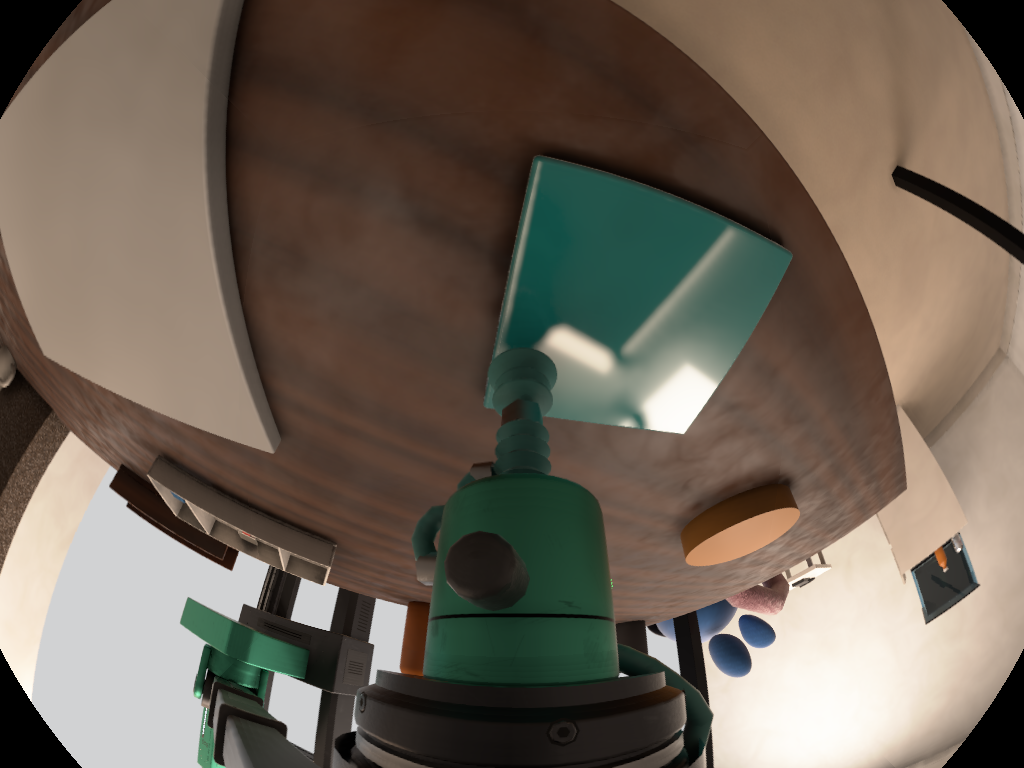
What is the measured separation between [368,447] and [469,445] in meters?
0.06

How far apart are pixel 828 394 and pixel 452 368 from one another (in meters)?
0.23

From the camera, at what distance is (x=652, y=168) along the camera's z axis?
9.5cm

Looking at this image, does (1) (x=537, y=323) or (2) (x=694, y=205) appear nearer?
(2) (x=694, y=205)

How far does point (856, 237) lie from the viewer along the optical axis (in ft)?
2.32

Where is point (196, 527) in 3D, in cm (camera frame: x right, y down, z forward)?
(-42.6, 19.4, 30.2)

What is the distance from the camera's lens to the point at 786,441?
19.1 centimetres

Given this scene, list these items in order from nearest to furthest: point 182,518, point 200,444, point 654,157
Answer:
point 654,157 < point 200,444 < point 182,518

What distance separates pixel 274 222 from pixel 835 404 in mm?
335

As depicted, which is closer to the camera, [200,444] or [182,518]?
[200,444]

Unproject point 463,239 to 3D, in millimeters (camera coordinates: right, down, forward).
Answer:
(-17, -51, 116)

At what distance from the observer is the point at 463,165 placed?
0.321 ft

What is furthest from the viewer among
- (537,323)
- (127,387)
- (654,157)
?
(127,387)

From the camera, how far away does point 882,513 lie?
112.8cm

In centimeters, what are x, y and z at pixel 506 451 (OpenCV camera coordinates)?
(-0.2, 1.9, 9.5)

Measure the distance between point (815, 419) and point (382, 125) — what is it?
0.956ft

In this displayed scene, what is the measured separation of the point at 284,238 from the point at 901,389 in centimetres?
270.2

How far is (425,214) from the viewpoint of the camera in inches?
4.30

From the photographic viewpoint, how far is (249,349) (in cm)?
14.4

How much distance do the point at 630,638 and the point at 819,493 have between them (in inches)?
21.83

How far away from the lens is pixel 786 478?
0.23 meters

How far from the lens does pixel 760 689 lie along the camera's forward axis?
1929 mm

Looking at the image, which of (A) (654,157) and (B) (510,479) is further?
(A) (654,157)
